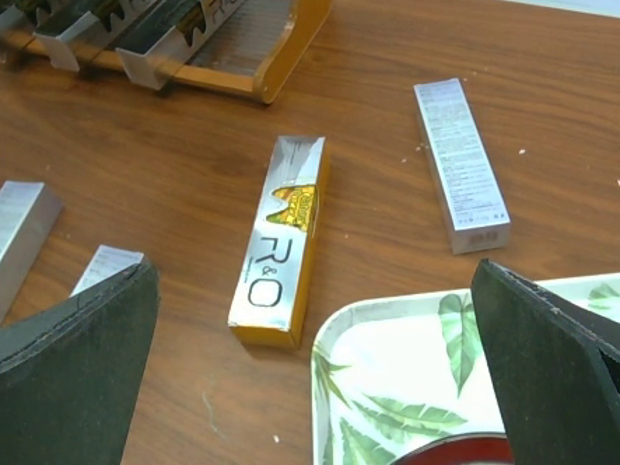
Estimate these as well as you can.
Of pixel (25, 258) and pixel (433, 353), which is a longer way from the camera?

pixel (25, 258)

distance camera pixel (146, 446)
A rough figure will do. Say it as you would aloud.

forty-one centimetres

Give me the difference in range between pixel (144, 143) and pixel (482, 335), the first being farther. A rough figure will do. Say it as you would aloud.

forty-four centimetres

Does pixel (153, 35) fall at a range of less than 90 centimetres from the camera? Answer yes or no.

yes

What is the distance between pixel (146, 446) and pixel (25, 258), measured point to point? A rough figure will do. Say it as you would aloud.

twenty-two centimetres

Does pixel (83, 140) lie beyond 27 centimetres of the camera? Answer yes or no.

yes

